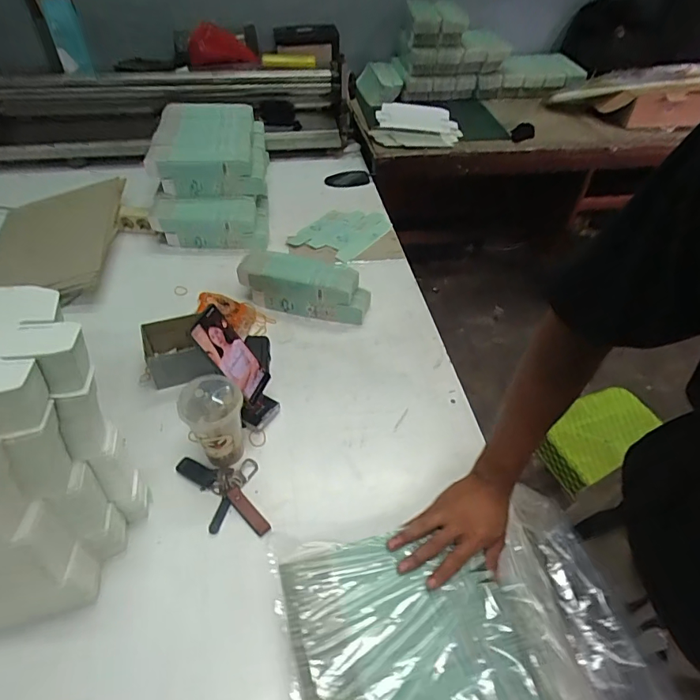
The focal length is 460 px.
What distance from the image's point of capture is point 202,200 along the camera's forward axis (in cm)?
111.7

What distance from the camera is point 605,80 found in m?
1.658

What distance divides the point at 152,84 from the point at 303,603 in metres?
1.533

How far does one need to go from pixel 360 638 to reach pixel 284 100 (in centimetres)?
150.9

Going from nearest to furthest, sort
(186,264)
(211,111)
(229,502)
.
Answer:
(229,502) → (186,264) → (211,111)

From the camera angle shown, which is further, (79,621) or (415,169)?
(415,169)

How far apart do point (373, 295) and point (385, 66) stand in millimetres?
1145

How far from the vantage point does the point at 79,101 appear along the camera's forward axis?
4.568 ft

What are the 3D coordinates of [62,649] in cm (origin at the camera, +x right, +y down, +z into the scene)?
(-35.0, 36.4, 56.4)

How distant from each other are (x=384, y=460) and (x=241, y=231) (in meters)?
0.665

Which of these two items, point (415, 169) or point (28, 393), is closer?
point (28, 393)

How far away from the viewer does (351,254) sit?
1.223 metres

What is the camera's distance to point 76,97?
138.3 cm

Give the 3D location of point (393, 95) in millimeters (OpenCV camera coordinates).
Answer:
(151, -877, 1605)

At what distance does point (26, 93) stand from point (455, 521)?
64.91 inches

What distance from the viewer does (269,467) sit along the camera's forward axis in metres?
0.740

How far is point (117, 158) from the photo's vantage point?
1.458 m

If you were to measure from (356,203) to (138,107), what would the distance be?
740mm

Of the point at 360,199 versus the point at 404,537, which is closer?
the point at 404,537

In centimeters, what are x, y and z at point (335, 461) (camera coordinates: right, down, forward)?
(-2.4, 18.3, 76.2)

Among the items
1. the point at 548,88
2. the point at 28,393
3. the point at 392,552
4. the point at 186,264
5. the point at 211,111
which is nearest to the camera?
the point at 28,393

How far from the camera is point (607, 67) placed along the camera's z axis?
5.695 feet

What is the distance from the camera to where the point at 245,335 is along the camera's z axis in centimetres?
93.2
